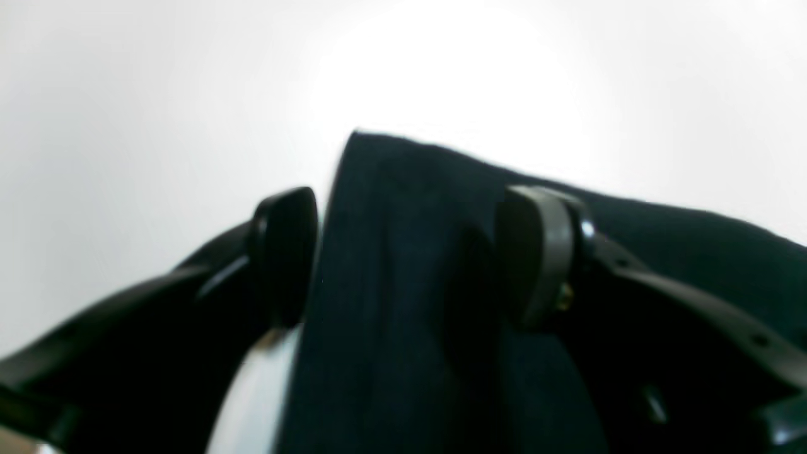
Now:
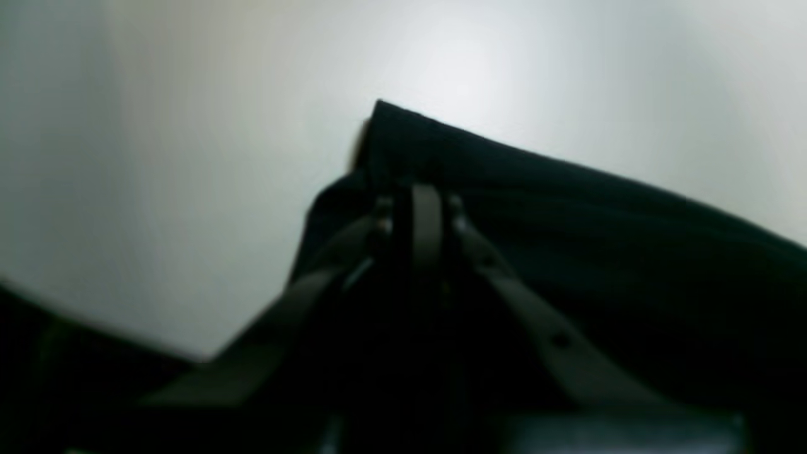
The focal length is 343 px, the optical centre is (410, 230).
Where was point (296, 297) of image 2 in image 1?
on the gripper
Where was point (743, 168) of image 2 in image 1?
out of view
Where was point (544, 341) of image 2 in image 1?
on the gripper
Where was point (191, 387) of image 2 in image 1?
on the gripper
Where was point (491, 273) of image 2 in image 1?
on the gripper
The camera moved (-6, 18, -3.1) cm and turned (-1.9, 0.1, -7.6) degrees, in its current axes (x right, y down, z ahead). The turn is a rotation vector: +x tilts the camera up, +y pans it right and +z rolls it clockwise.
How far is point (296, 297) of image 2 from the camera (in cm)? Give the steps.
Same point in image 1: it moves with the camera, so can't triangulate
Depth ≈ 7.3 cm
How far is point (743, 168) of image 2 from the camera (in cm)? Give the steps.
Same point in image 1: out of view, so can't triangulate
Depth ≈ 19.3 cm
